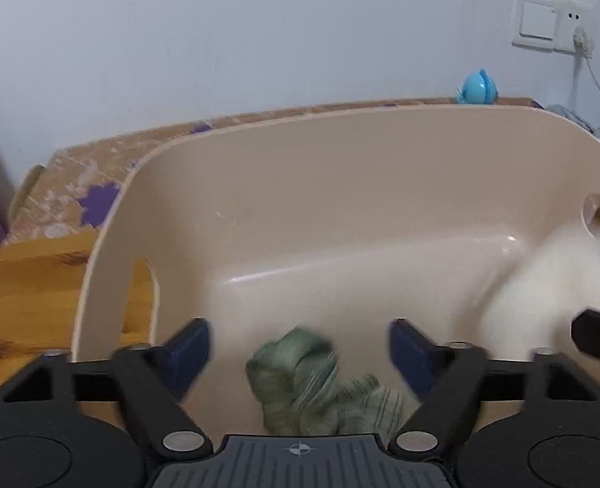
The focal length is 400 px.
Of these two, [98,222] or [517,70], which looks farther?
[517,70]

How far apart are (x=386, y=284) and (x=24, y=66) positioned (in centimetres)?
51.6

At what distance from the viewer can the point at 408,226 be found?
295 mm

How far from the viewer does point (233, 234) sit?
0.27 m

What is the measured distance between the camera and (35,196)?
0.41 metres

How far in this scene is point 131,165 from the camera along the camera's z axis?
0.43m

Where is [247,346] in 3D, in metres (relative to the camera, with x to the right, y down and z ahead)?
(-0.035, 0.069, 0.257)

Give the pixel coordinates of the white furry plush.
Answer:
(567, 286)

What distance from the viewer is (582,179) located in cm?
22.7

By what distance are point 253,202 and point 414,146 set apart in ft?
0.38

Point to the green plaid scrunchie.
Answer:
(317, 386)

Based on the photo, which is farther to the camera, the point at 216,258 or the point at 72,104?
the point at 72,104

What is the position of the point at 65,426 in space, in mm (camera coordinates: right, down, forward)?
(-44, 34, 59)

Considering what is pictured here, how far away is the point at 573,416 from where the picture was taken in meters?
0.06

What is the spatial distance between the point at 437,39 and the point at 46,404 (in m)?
0.56

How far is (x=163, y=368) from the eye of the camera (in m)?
0.11

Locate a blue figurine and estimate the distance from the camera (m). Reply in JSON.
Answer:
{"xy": [477, 85], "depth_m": 0.426}

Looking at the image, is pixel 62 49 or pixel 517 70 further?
pixel 517 70

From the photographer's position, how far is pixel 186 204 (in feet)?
0.80

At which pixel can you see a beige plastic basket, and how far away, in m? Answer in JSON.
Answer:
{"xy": [355, 138], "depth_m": 0.243}

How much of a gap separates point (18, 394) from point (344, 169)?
0.23 metres
